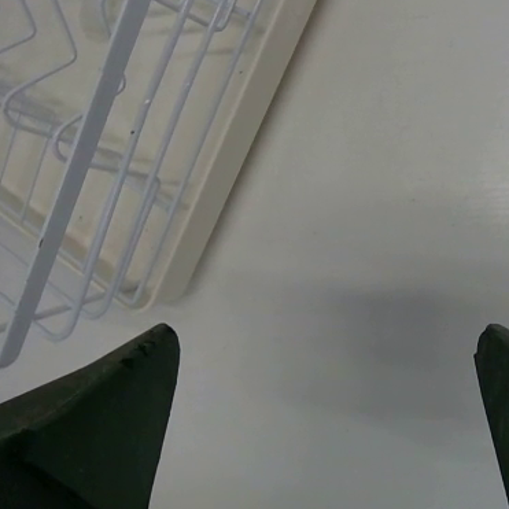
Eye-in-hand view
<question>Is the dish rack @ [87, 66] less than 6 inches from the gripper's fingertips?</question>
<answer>no</answer>
